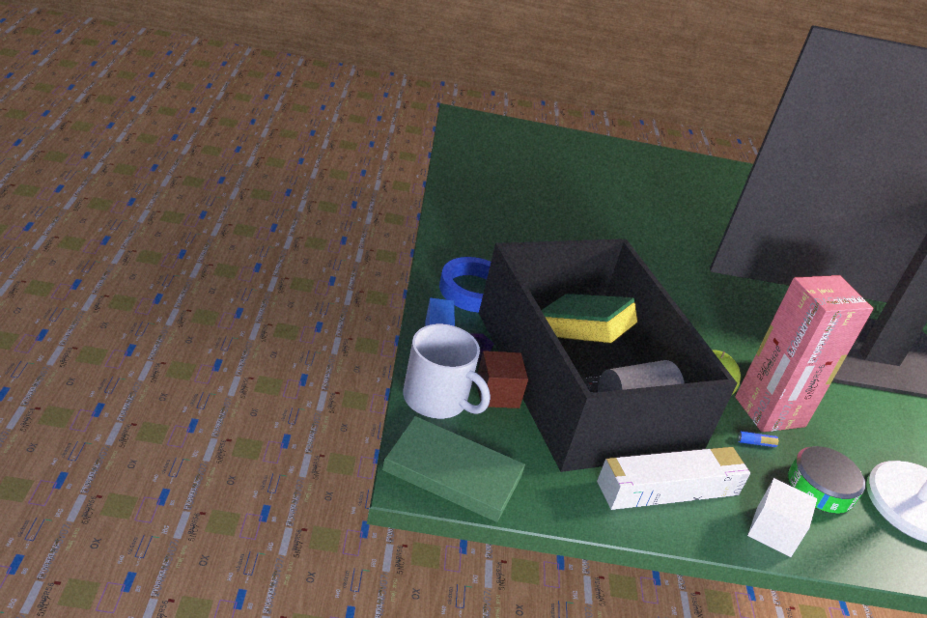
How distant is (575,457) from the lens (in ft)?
3.549

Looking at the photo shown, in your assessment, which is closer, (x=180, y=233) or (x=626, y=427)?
(x=626, y=427)

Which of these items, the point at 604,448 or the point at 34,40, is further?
the point at 34,40

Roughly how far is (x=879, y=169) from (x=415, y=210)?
1.863m

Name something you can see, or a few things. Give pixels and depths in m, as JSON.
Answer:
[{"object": "can", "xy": [827, 478], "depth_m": 1.115}, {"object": "mug", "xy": [443, 382], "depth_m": 1.089}]

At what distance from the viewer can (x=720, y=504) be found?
3.599 feet

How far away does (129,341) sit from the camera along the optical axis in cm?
222.9

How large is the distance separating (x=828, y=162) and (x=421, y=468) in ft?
2.182

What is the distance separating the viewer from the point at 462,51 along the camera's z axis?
3.680 metres

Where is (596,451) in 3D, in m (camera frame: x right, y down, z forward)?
(0.156, 0.167, 1.087)

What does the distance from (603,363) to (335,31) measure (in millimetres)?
2736

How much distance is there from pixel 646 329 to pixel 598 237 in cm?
31.4

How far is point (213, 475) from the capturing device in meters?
1.954

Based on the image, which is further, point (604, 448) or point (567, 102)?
point (567, 102)

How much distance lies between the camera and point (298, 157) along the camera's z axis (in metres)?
3.063

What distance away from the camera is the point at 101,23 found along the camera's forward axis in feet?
11.811

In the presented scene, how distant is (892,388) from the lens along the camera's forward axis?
4.367 ft

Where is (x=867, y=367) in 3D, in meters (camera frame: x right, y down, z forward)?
(0.593, 0.086, 1.358)
